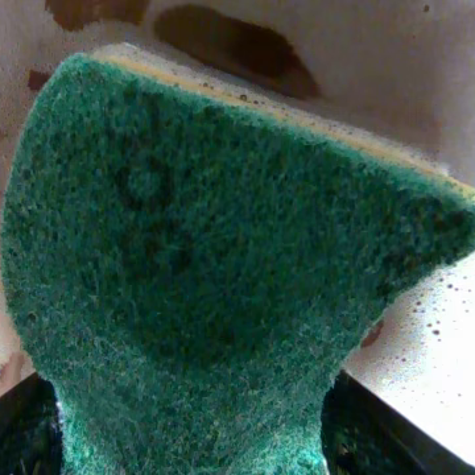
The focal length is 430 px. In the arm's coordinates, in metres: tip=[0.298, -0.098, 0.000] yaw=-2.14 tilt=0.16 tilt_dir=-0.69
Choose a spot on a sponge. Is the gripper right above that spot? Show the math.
Sponge: pixel (202, 226)
Spot straight below the gripper: (187, 390)
Gap right in the image ≈ 0.001 m
Gap up in the image ≈ 0.043 m
Image right, in the arm's axes = (cos(yaw), sin(yaw)) = (cos(-2.14), sin(-2.14)) = (-0.539, -0.842)
Image up, in the arm's axes = (-sin(yaw), cos(yaw)) = (0.842, -0.539)
Move = gap right × image right + gap up × image up = 0.001 × (-0.539, -0.842) + 0.043 × (0.842, -0.539) = (0.036, -0.024) m
Goal = tip + move = (0.298, -0.098) + (0.036, -0.024) = (0.334, -0.122) m
Length of the move = √(0.036² + (-0.024)²) = 0.043 m
Lined up (within 0.02 m)? 0.043 ≥ 0.02, so no
